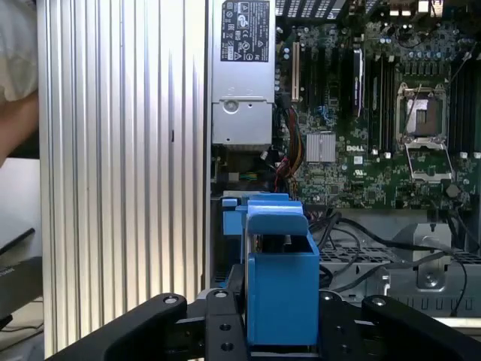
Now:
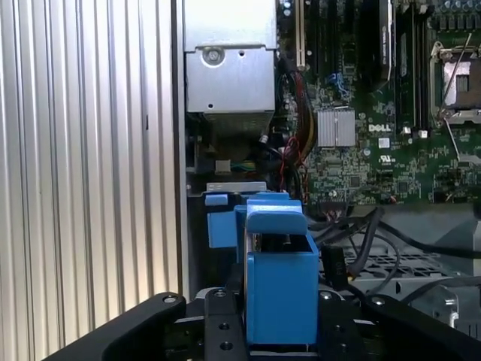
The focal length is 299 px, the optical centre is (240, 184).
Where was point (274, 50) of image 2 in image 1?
[272, 102]
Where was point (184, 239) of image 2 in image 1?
[207, 228]
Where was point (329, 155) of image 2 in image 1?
[315, 168]
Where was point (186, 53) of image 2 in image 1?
[212, 103]
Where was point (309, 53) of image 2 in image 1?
[302, 89]
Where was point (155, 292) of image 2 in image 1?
[175, 269]
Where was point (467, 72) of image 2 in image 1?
[425, 108]
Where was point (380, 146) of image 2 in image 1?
[355, 162]
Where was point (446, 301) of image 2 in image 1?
[383, 277]
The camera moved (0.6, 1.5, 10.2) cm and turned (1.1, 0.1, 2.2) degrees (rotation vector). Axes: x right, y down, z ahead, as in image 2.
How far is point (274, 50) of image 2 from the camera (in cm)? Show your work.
Same point in image 1: (272, 102)
Lens distortion: small
Corrected for the turn = (272, 102) rotated by (-1.1, -0.1, -2.2) degrees = (268, 107)
Shift in y = 107 - 50 = 57 px
Pixels from centre = 107 - 184 = -77 px
Depth = (focal length × move down - pixels from centre × move ahead) / shift = (299 × 1.5 - (-77) × 10.2) / 57 = (448.5 - (-785.4)) / 57 = 1233.9 / 57 = 21.6 cm
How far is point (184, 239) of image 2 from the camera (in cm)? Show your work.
Same point in image 1: (207, 228)
Lens distortion: small
Corrected for the turn = (207, 228) rotated by (-1.1, -0.1, -2.2) degrees = (208, 235)
Shift in x = 208 - 184 = 24 px
Pixels from centre = 208 - 240 = -32 px
Depth = (focal length × move right - pixels from centre × move ahead) / shift = (299 × 0.6 - (-32) × 10.2) / 24 = (179.4 - (-326.4)) / 24 = 505.8 / 24 = 21.1 cm
